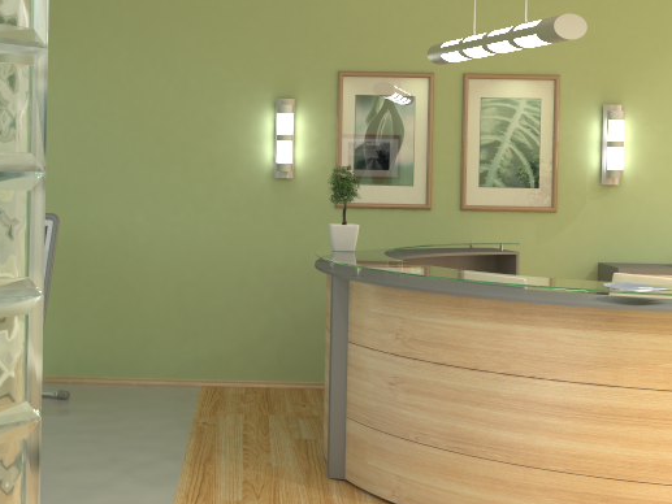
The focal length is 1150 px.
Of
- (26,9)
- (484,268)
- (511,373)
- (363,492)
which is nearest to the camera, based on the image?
(26,9)

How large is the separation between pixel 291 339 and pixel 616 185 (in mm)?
2616

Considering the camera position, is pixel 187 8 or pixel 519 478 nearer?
pixel 519 478

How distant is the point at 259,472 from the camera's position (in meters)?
6.17

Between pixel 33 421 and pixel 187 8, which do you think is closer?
pixel 33 421

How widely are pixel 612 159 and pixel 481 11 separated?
1.42 metres

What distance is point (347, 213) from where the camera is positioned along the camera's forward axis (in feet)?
27.8

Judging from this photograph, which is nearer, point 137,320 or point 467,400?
point 467,400

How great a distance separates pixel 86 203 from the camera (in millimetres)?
8325

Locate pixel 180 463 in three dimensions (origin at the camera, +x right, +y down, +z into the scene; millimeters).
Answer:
(-849, 1146, 6285)

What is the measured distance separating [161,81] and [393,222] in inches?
78.1

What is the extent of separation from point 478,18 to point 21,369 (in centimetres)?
705

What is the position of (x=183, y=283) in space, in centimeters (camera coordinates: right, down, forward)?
(-112, 23, 842)

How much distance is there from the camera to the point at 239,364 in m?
8.49

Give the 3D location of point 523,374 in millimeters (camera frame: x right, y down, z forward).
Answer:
(805, 529, 5153)

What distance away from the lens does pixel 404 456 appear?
220 inches

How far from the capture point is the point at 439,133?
8.48m

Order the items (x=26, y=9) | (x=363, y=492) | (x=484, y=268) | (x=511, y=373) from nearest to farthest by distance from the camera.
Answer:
(x=26, y=9), (x=511, y=373), (x=363, y=492), (x=484, y=268)

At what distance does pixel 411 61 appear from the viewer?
8.42m

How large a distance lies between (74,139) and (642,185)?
13.6 feet

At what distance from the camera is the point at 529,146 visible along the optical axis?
336 inches

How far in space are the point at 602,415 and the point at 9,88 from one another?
12.3 feet

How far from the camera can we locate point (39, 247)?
183 centimetres
